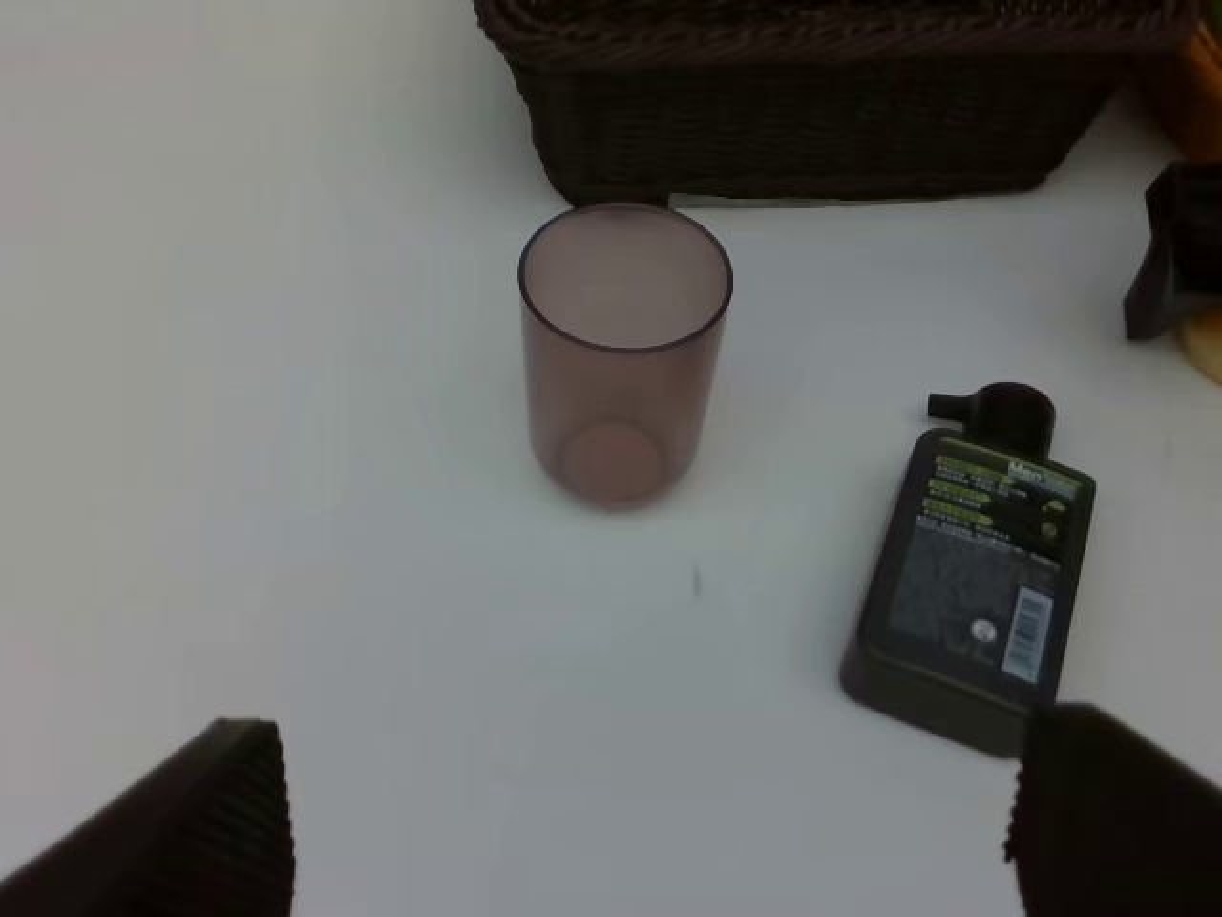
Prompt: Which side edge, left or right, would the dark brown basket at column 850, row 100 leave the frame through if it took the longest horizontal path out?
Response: Left

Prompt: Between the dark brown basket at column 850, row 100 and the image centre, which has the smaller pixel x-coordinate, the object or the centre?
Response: The centre

